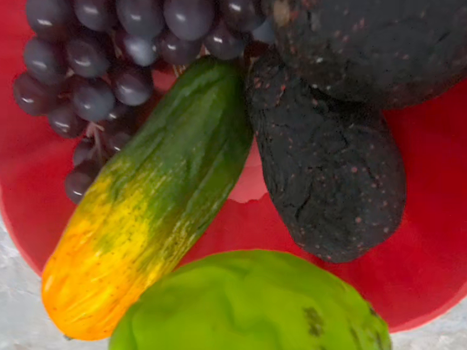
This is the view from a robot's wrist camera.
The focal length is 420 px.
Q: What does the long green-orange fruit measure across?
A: about 4.8 cm
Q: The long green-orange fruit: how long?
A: about 11.4 cm
